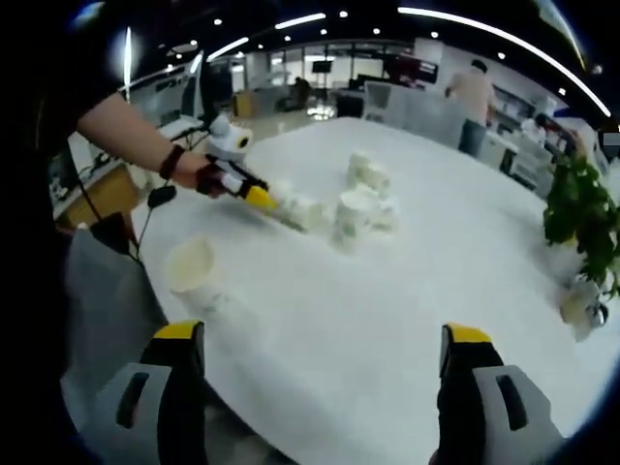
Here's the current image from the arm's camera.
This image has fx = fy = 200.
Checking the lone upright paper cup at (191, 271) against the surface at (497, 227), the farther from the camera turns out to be the surface at (497, 227).
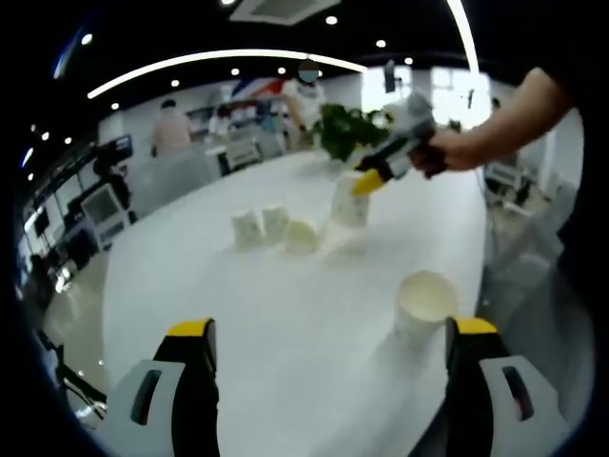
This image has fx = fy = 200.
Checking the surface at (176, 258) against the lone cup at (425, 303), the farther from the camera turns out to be the surface at (176, 258).
